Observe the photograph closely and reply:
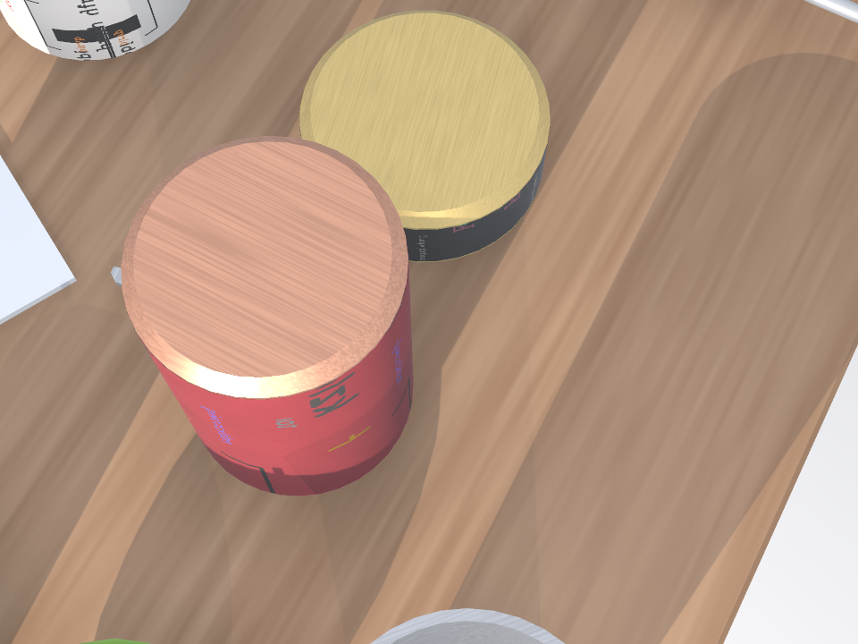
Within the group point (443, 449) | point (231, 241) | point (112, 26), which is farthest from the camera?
point (112, 26)

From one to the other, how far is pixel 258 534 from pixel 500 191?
0.136m

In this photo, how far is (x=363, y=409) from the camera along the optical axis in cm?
34.9

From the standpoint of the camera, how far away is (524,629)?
30.5 centimetres

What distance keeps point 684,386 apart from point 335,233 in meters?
0.155

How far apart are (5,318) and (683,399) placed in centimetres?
23.2

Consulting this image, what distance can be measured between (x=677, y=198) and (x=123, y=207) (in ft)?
0.649

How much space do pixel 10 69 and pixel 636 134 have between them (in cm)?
23.4

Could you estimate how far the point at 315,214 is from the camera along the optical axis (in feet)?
1.068

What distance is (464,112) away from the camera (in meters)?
0.423

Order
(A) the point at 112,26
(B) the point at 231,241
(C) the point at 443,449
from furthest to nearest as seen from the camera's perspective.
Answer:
(A) the point at 112,26 → (C) the point at 443,449 → (B) the point at 231,241

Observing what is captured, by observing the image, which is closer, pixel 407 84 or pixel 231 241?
pixel 231 241

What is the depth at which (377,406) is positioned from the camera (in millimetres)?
359

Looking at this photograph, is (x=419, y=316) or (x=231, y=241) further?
(x=419, y=316)

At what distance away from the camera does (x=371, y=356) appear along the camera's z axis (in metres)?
0.320

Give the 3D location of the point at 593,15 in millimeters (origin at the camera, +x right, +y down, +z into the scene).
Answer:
(63, -116, 479)

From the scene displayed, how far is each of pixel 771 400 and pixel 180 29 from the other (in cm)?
25.6

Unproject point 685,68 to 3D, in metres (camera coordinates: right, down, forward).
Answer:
(0.096, -0.094, 0.470)

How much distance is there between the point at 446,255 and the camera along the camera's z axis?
433mm

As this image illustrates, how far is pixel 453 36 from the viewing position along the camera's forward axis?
434 millimetres

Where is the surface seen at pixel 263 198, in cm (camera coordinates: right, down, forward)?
(-4.3, -3.2, 32.7)

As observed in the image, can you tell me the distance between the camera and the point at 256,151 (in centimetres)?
33.2
